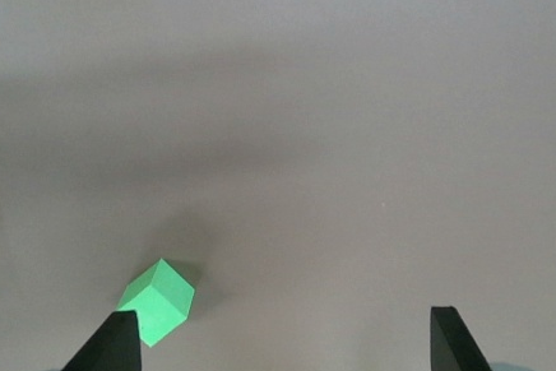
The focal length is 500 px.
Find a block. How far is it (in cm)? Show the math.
Position in the image: (160, 295)
Endpoints: (138, 277), (177, 325)
Apparent span = √((177 - 138)² + (325 - 277)²) = 62 px
True span ≈ 7.7 cm
Depth = focal length × true span / apparent span = 500 × 7.7 / 62 = 62.1 cm
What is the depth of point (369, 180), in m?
0.61
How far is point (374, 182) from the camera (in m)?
0.61
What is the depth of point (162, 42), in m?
0.54
